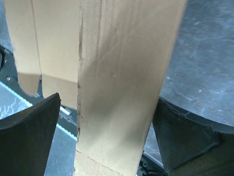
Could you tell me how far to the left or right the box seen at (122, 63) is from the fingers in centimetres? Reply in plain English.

1.3 centimeters right, roughly.

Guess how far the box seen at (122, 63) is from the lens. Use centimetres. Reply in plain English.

That's 10.7 centimeters.

